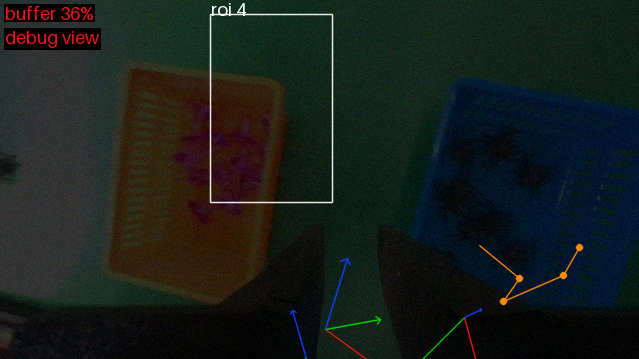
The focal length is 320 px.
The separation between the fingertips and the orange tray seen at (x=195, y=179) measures 19.7cm.
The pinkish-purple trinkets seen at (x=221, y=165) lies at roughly 26.5cm from the camera.
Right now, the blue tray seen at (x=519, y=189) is 17.6cm from the gripper tips.
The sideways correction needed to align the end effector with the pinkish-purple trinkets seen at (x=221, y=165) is 9.4cm to the left.
